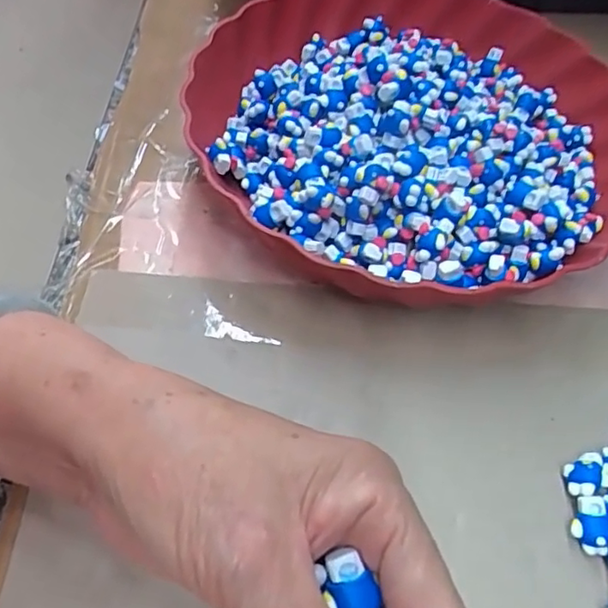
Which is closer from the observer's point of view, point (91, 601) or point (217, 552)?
point (217, 552)

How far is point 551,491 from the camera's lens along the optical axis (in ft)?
0.862

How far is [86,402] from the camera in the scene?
171mm

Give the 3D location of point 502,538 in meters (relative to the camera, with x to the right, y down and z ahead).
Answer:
(0.082, 0.097, 0.255)

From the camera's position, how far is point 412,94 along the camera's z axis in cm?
32.2

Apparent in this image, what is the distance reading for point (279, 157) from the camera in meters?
0.327

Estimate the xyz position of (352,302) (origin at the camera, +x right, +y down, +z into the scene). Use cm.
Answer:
(2.4, -0.1, 31.0)

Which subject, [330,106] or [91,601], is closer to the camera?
[91,601]

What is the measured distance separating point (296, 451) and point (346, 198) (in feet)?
0.545

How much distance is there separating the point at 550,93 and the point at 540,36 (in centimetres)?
3.7

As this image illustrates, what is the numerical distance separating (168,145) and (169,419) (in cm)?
24.1

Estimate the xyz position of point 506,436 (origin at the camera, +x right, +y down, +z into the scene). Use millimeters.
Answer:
(91, 60, 279)

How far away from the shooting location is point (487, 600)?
0.242m

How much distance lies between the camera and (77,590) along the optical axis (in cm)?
22.0

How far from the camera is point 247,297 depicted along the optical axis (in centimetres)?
30.6

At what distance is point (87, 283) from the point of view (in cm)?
30.7

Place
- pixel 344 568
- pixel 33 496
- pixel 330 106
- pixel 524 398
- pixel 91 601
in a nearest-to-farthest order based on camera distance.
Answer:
pixel 344 568, pixel 91 601, pixel 33 496, pixel 524 398, pixel 330 106

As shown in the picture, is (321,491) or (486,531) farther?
(486,531)

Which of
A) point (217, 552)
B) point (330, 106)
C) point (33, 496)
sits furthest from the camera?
point (330, 106)

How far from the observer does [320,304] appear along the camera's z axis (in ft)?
1.012

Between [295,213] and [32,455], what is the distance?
0.537ft

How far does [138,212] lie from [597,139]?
10.52 inches

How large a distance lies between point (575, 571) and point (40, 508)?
215 mm
